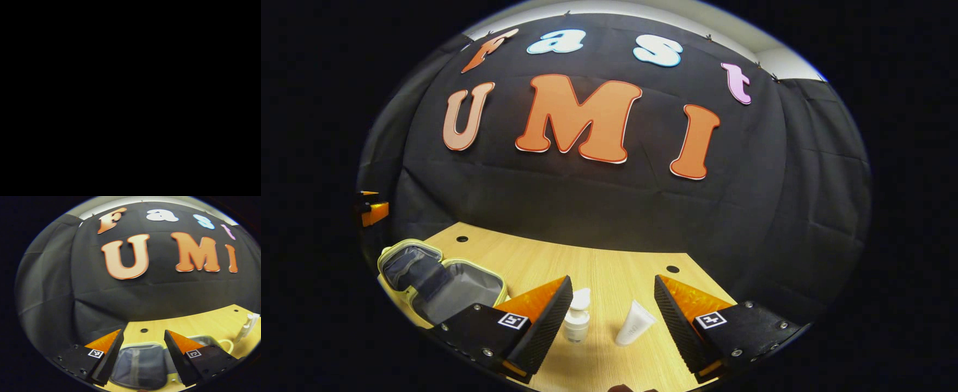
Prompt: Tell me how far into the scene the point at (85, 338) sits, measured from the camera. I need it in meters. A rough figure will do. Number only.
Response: 0.50

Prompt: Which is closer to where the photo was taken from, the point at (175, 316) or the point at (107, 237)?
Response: point at (107, 237)

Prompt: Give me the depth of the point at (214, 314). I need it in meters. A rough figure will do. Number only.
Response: 0.42

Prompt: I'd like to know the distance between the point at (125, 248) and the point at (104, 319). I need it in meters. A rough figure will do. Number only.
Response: 0.58

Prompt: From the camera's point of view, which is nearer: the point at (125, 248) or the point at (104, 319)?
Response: point at (125, 248)

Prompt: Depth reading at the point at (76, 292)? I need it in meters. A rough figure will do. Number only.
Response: 0.62

